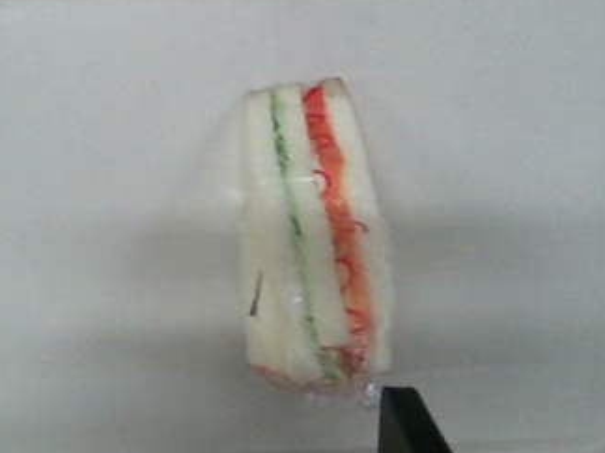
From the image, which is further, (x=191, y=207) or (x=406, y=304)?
(x=406, y=304)

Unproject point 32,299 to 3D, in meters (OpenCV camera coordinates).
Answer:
(-0.135, 0.037, 0.353)

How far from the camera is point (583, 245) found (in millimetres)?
391

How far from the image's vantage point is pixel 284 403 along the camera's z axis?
1.265 ft

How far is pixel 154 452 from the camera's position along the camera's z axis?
38.0 cm

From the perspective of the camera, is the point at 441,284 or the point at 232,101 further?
the point at 441,284

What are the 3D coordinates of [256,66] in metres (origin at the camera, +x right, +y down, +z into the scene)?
(-0.022, -0.078, 0.346)

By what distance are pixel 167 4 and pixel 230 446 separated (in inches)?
8.97

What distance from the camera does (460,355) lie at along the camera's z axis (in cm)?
39.4

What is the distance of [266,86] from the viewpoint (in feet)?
1.144

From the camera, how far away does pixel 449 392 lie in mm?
398

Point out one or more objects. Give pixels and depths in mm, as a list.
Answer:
- sandwich (312, 235): 307 mm
- tray (73, 176): 343 mm

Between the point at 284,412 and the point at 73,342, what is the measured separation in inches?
4.52

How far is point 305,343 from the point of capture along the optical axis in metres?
0.286

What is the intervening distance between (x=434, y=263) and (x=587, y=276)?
82mm

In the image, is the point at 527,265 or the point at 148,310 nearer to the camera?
the point at 148,310

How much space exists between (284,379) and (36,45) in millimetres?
191

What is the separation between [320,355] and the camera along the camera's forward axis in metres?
0.284
